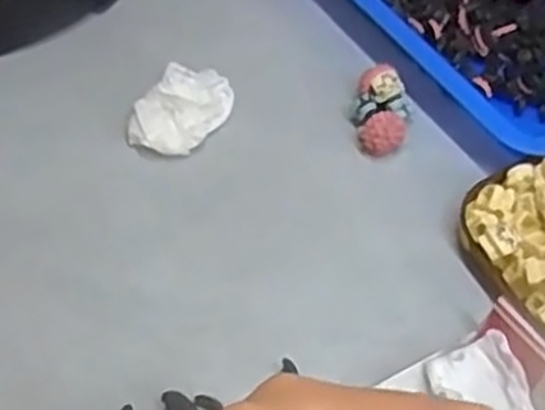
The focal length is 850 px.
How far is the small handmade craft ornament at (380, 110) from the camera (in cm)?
40.0
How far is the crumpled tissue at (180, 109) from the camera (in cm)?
40.7
